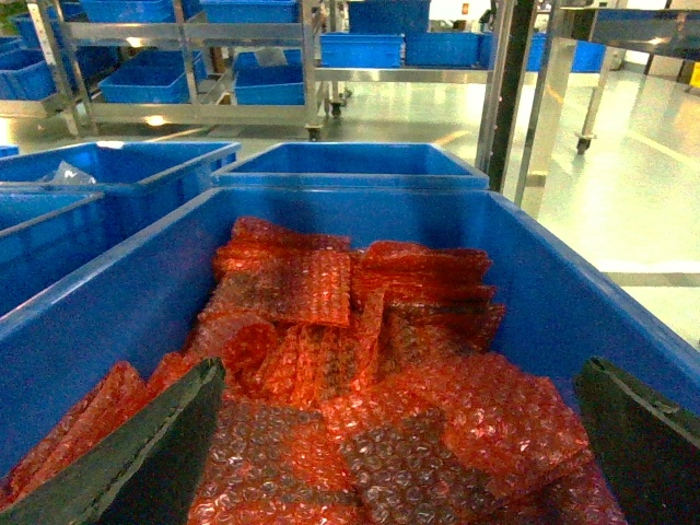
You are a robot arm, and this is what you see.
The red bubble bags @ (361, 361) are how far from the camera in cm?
Approx. 34.0 cm
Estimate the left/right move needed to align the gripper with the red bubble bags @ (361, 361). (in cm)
0.9 cm to the left
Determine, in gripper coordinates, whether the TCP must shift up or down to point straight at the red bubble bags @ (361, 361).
Down
